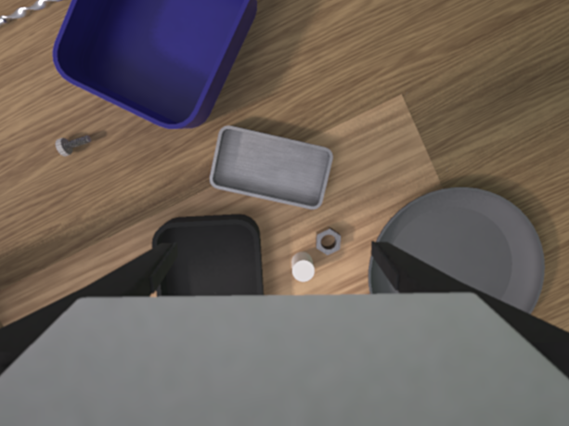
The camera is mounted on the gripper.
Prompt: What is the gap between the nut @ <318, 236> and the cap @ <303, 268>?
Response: around 0.4 in

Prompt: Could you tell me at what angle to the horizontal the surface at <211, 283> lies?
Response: around 0°

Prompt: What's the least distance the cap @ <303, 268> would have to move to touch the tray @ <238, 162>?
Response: around 1.6 in

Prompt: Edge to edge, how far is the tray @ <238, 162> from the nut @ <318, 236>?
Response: around 0.8 in

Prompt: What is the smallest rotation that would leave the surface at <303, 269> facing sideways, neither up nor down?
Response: around 90°

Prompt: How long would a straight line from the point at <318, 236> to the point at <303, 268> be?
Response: around 1.1 in

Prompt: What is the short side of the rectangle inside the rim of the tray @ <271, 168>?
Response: around 1.8 in

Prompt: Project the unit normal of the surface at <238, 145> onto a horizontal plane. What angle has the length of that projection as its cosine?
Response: around 90°

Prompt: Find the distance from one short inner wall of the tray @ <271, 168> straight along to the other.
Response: around 3.4 in

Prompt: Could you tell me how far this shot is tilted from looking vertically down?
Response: around 13°

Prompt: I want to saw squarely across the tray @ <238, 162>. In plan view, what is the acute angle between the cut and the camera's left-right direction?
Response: around 75°

